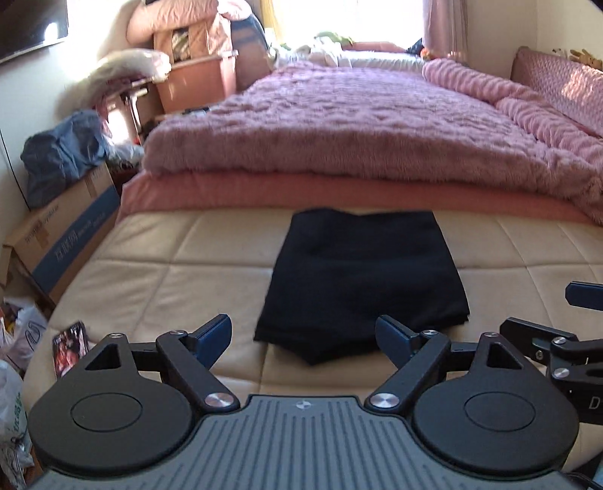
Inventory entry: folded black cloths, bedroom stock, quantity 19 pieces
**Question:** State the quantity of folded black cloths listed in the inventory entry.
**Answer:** The inventory entry lists 19 pieces.

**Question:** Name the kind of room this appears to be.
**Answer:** A cluttered bedroom.

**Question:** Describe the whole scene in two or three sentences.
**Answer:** A robot gripper with dark, jointed parts is in the foreground, facing a cream padded surface with a folded black cloth on it. Behind the cloth is a bed with a fluffy pinkish-purple cover, with a bright window beyond. Boxes, bags and other belongings are piled up along the left side.

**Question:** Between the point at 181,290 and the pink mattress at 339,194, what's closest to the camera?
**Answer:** Looking at the point at 181,290 and the pink mattress at 339,194, the camera sits closer to the point at 181,290.

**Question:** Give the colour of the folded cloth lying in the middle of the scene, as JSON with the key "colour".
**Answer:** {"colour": "black"}

